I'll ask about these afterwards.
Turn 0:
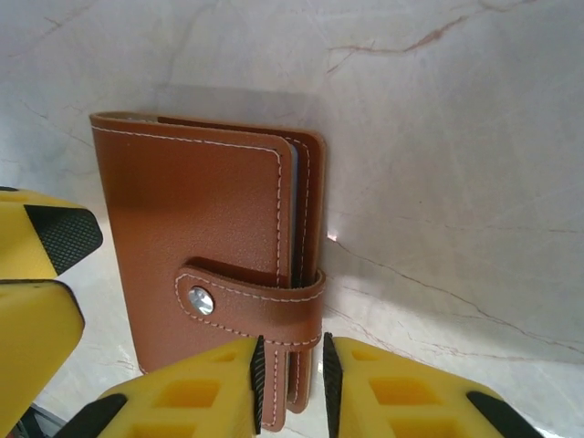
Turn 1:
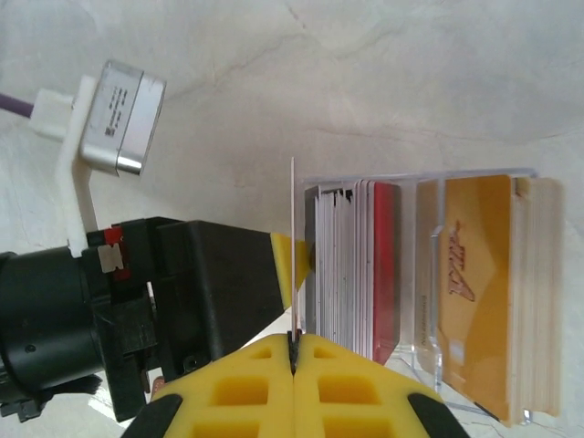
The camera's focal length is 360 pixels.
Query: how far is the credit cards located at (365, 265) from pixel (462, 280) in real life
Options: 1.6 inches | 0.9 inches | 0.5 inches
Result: 1.6 inches
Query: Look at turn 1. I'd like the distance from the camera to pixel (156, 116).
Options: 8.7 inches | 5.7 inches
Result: 5.7 inches
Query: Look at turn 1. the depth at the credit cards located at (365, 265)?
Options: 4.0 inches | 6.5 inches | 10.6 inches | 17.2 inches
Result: 6.5 inches
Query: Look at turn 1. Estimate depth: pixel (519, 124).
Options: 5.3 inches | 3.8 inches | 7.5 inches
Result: 7.5 inches
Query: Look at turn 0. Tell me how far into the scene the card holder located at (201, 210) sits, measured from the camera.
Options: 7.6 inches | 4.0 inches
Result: 4.0 inches
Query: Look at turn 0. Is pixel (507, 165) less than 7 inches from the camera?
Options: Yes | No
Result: Yes
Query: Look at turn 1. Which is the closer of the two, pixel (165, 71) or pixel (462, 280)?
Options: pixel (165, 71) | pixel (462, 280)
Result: pixel (462, 280)
